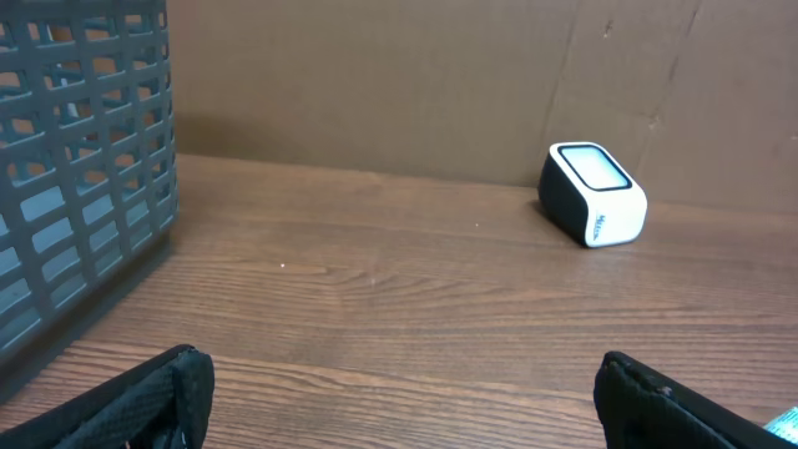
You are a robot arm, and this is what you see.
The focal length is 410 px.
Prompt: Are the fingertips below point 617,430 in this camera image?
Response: no

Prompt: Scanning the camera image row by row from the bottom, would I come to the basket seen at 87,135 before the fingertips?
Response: no

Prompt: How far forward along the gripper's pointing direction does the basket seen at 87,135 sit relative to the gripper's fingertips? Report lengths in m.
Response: 0.198 m

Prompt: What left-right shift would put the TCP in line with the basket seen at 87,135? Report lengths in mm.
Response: 211 mm to the left

